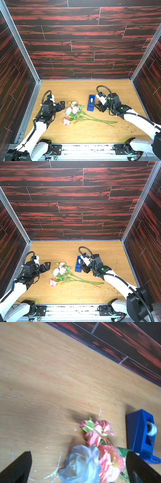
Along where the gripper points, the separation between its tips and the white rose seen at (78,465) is 0.052 m.
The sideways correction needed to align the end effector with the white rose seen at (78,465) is 0.005 m to the right.
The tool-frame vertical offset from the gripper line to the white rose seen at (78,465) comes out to 0.098 m down.
